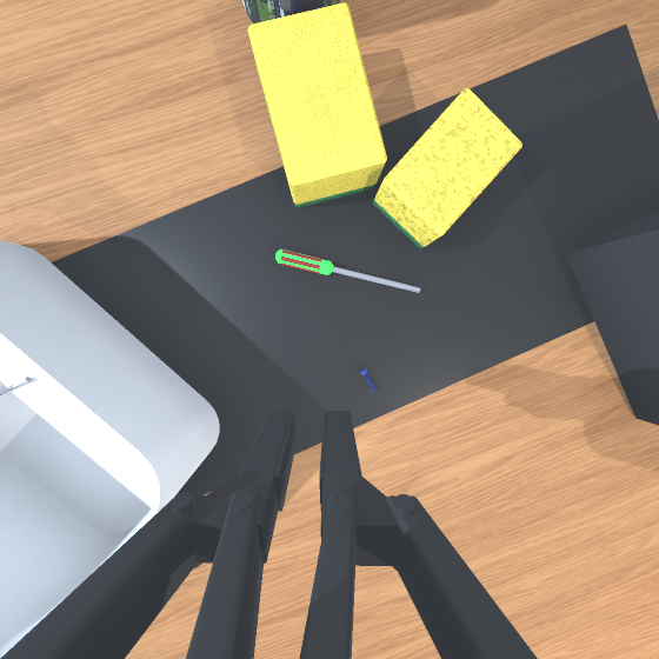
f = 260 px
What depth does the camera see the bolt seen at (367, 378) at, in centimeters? I'd say 21.4 centimeters.
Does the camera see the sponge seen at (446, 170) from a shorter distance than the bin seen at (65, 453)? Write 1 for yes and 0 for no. 1
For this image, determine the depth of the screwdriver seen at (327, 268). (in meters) That's 0.202 meters.
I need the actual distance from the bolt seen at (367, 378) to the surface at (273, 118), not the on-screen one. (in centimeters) It's about 19.5 centimeters.
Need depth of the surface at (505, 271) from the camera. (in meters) I'd estimate 0.220 meters.
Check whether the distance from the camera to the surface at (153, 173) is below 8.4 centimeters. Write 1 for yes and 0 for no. 0
